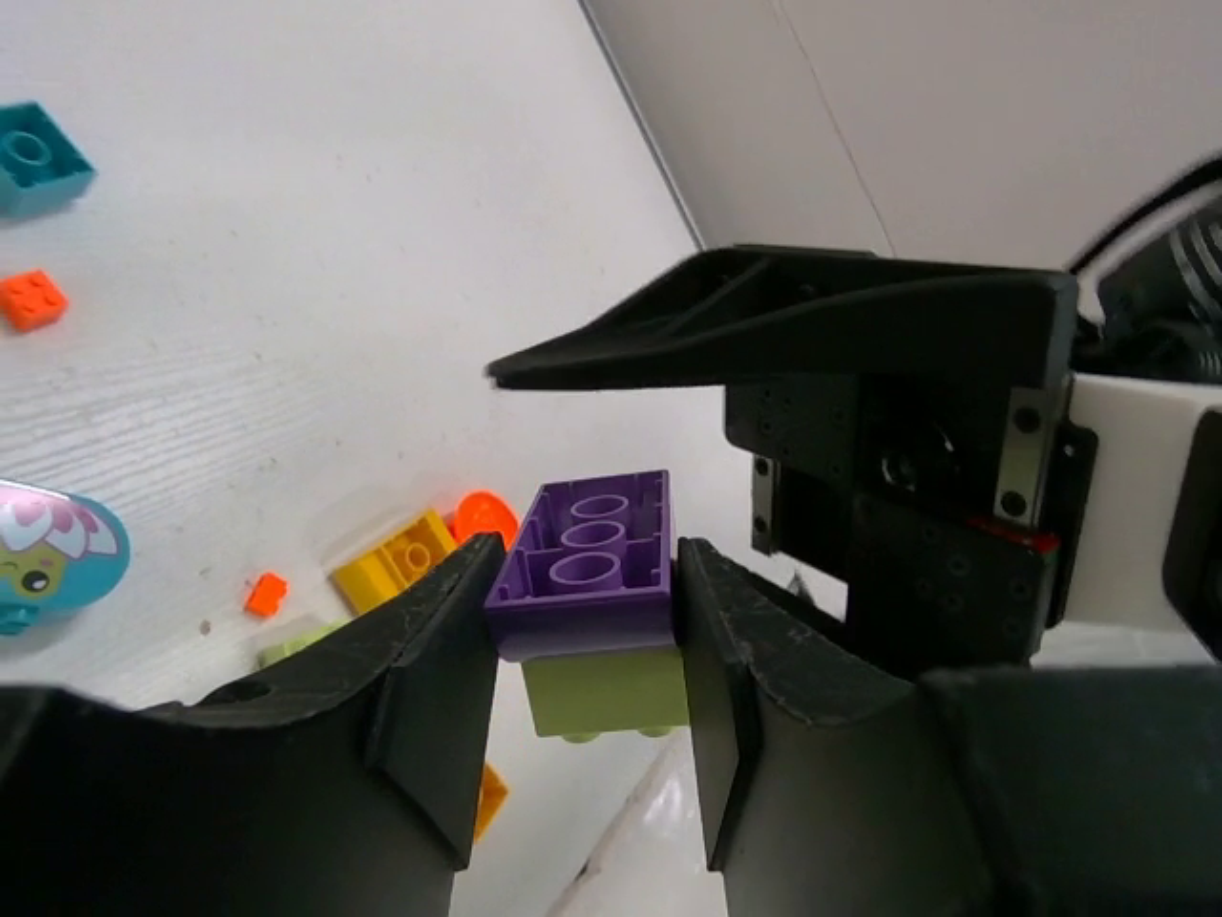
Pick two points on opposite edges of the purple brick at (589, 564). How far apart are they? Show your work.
True span ≈ 3.1 cm
Edges: (501, 574), (668, 557)
Apparent span = √((668 - 501)² + (574 - 557)²) = 168 px
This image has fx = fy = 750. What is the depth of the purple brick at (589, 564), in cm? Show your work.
Distance = focal length · true span / apparent span = 750 · 3.1 / 168 = 13.8 cm
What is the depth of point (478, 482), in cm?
42.6
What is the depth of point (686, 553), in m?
0.129
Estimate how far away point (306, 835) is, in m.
0.060
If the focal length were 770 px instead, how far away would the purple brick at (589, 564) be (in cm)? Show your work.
Distance = focal length · true span / apparent span = 770 · 3.1 / 168 = 14.2 cm
